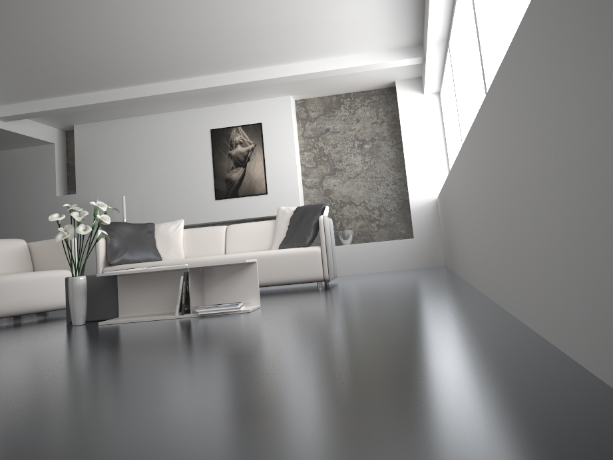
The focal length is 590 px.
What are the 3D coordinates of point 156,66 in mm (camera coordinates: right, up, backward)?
(-1644, 1792, -6301)

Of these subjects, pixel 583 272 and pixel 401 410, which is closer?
pixel 401 410

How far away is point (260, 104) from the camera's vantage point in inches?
316

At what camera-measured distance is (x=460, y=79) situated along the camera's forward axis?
5.50m

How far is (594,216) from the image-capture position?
1.12m

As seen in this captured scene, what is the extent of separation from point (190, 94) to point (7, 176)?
3.54 meters

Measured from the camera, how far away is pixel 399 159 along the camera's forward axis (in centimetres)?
795

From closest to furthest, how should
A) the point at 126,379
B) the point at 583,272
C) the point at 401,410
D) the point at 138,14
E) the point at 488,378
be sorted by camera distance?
the point at 401,410 → the point at 583,272 → the point at 488,378 → the point at 126,379 → the point at 138,14

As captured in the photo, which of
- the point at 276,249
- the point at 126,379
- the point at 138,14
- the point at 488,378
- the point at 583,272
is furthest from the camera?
the point at 276,249

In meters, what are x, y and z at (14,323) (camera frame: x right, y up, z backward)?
(-2.23, -0.71, -4.65)

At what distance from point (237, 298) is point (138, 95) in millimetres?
3967

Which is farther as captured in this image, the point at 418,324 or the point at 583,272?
the point at 418,324

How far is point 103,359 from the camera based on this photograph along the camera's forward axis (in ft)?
7.39

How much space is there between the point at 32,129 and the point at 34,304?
4.21 m

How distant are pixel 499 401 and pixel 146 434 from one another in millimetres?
684

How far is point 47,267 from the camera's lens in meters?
5.27

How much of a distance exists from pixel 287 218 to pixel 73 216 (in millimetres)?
2595

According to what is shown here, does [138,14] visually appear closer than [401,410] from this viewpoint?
No

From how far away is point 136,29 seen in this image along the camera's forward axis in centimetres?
526

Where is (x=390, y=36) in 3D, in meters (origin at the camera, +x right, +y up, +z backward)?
(0.89, 2.04, -6.01)

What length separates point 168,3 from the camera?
477 cm

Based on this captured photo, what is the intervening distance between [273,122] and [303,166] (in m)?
0.75

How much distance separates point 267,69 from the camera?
666cm
